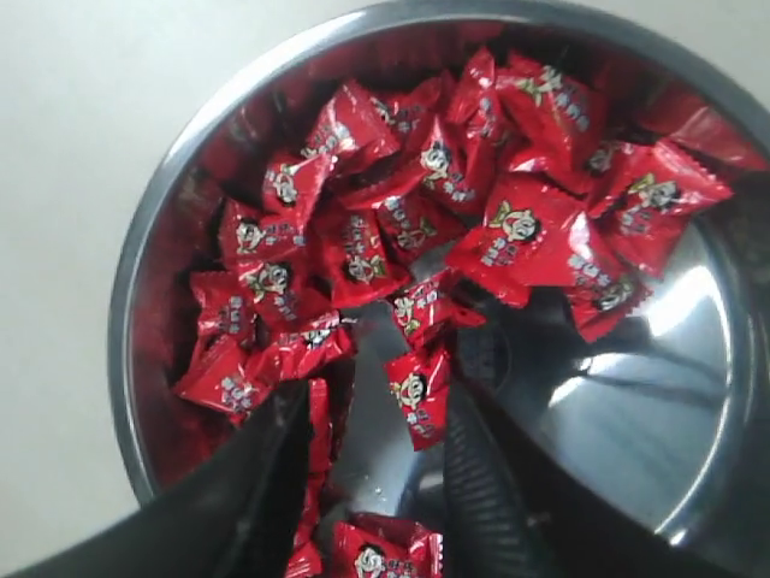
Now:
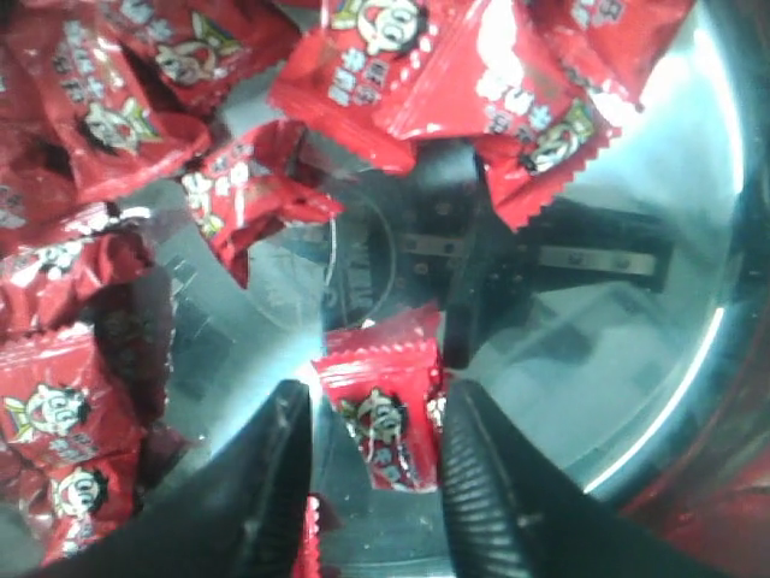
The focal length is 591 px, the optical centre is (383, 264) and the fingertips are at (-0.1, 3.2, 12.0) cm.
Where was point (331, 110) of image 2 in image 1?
[481, 268]
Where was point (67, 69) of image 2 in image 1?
[347, 237]
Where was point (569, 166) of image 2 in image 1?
[622, 309]
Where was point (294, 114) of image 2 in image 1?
[459, 268]
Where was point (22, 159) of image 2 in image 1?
[305, 281]
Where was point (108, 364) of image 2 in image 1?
[327, 409]
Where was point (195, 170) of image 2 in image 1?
[402, 295]
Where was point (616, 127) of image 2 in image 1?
[650, 290]
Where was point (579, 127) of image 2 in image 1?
[626, 287]
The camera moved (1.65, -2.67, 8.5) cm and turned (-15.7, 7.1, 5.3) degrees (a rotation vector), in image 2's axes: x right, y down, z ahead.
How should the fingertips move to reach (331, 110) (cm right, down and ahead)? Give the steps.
In image 1: (481, 268)
Lens distortion: small
Corrected for the turn = (481, 268) rotated by (15.7, -7.1, -5.3) degrees = (401, 97)
Disparity in x = 401 − 331 = 70 px
Pixels from centre = 401 − 383 = 18 px
Depth = (focal length × move right − pixels from centre × move ahead) ÷ disparity = (591 × 1.65 − 18 × 8.5) ÷ 70 = (975.15 − 153) ÷ 70 = 822.15 ÷ 70 = 11.7 cm
Right of the camera = (x − centre x) × depth ÷ focal length = (331 − 383) × 11.7 ÷ 591 = -1.0 cm
Down from the camera = (y − centre y) × depth ÷ focal length = (110 − 264) × 11.7 ÷ 591 = -3.0 cm
Offset = (right, down, depth) − fingertips = (-1.0, -3.0, 11.7) − (-0.1, 3.2, 12.0) = (-0.9, -6.2, -0.3) cm
Between the fingers? no
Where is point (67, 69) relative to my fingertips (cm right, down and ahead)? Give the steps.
In image 1: (347, 237)
Lens distortion: small
Corrected for the turn = (347, 237) rotated by (15.7, -7.1, -5.3) degrees = (258, 74)
Disparity in x = 258 − 67 = 191 px
Pixels from centre = 258 − 383 = -125 px
Depth = (focal length × move right − pixels from centre × move ahead) ÷ disparity = (591 × 1.65 − (-125) × 8.5) ÷ 191 = (975.15 − (-1062.5)) ÷ 191 = 2037.65 ÷ 191 = 10.7 cm
Right of the camera = (x − centre x) × depth ÷ focal length = (67 − 383) × 10.7 ÷ 591 = -5.7 cm
Down from the camera = (y − centre y) × depth ÷ focal length = (69 − 264) × 10.7 ÷ 591 = -3.5 cm
Offset = (right, down, depth) − fingertips = (-5.7, -3.5, 10.7) − (-0.1, 3.2, 12.0) = (-5.6, -6.7, -1.3) cm
Between the fingers? no
